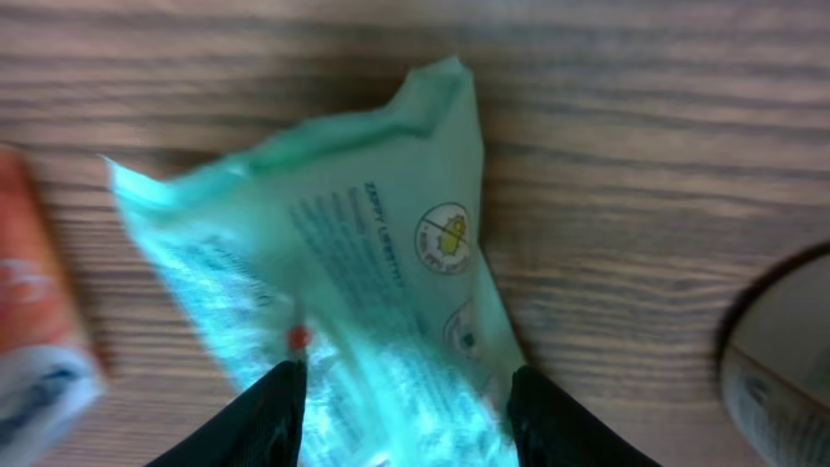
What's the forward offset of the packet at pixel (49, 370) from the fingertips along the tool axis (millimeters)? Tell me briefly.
Approx. 12 mm.
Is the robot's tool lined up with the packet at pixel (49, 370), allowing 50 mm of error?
Nope
